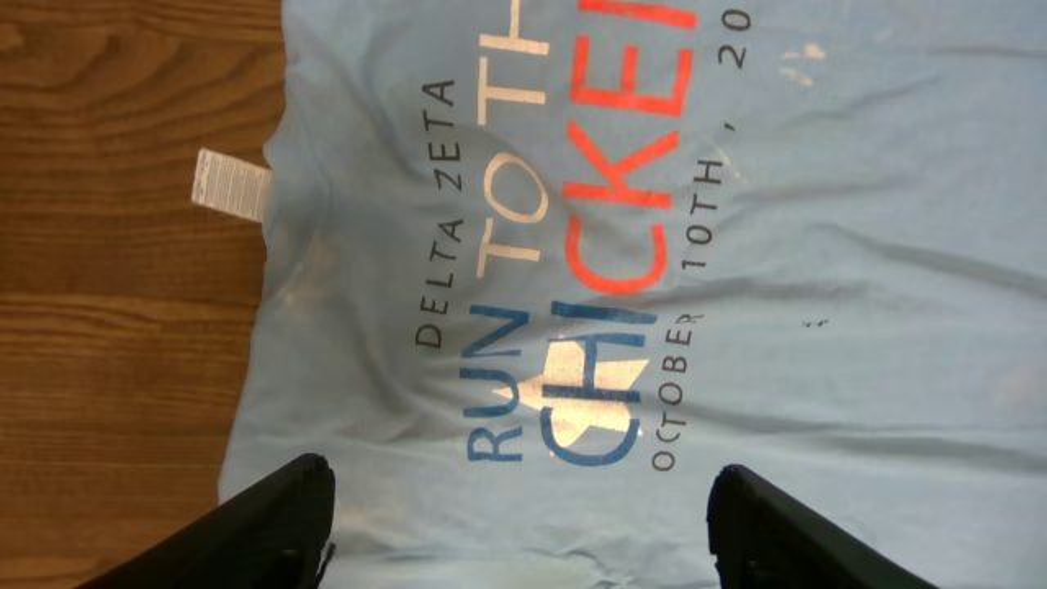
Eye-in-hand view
Operator: Let's figure out how wide the small white tag near (231,185) is. Reply in plain English.
Robot: Width-wise, the small white tag near (231,185) comes in at 3.4 cm.
Operator: Tell me how far it is between the small white tag near (231,185) and the T-shirt near (656,221). Reply in plain English.
Robot: The segment joining the small white tag near (231,185) and the T-shirt near (656,221) has a length of 21.2 cm.
Operator: How far from the camera would you say the T-shirt near (656,221) is? Reply in plain English.
Robot: The T-shirt near (656,221) has a depth from the camera of 27.7 cm.
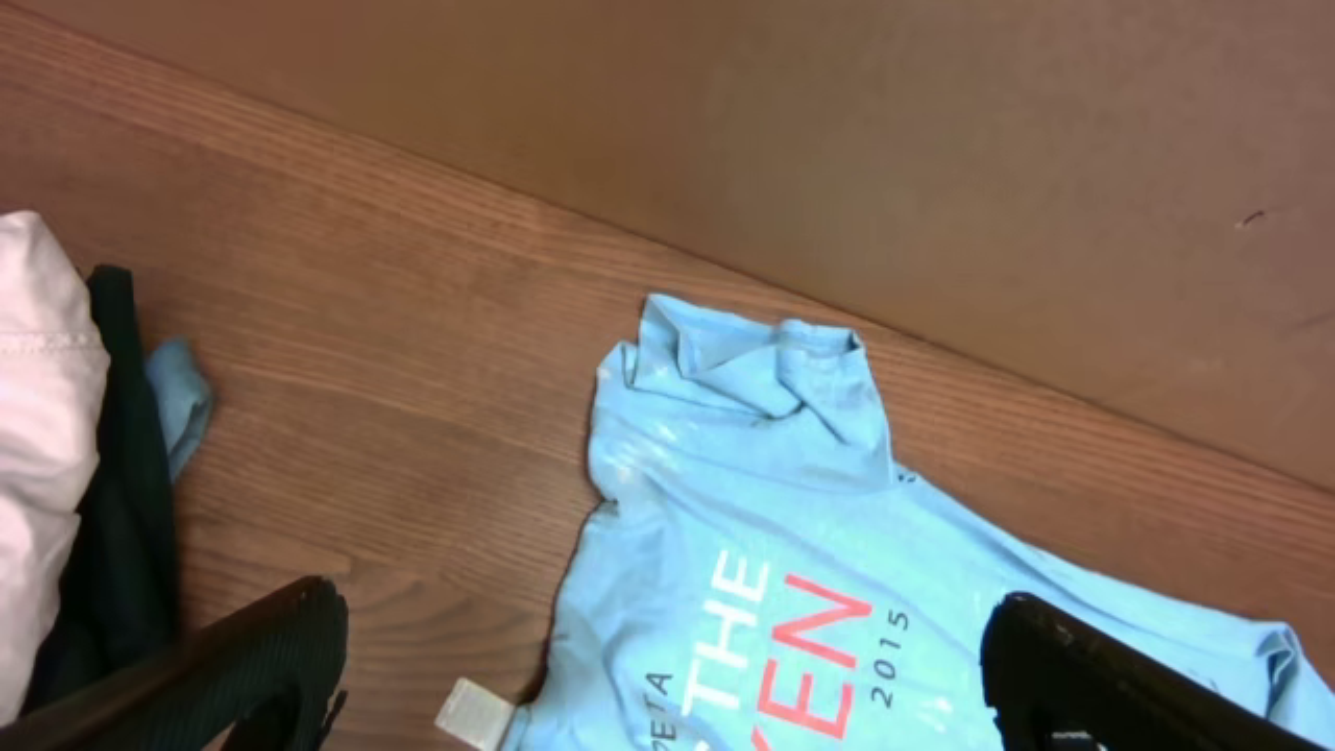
Operator: Tell me how far it is between the blue cloth near (182,393) and the small white tag near (474,716). Reply in plain English.
Robot: The segment joining the blue cloth near (182,393) and the small white tag near (474,716) has a length of 22.4 cm.
Operator: How far from the camera would you say the small white tag near (474,716) is? Reply in plain English.
Robot: The small white tag near (474,716) has a depth from the camera of 36.2 cm.
